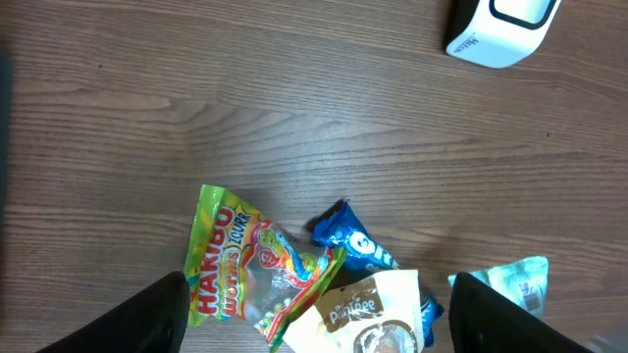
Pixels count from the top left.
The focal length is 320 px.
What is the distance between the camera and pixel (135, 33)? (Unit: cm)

32.8 cm, roughly.

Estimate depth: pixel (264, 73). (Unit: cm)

35.4 cm from the camera.

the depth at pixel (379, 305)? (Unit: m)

Its depth is about 0.333 m.

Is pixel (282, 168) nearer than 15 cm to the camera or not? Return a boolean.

False

